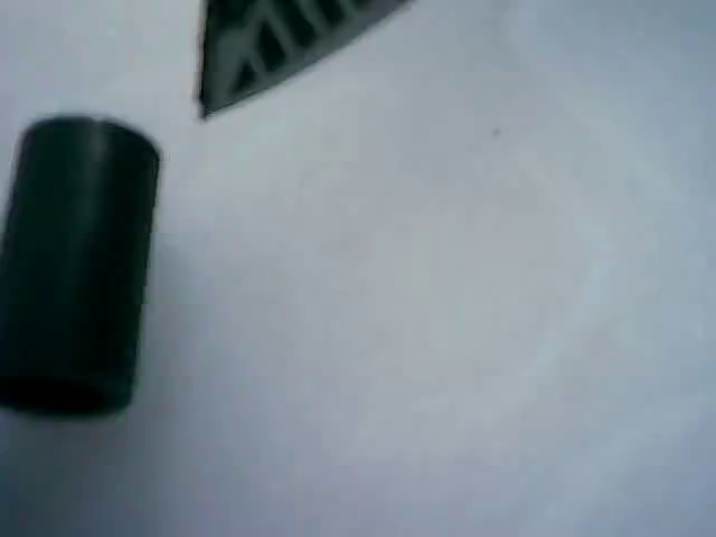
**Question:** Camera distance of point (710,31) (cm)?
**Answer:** Close to 14.8 centimetres.

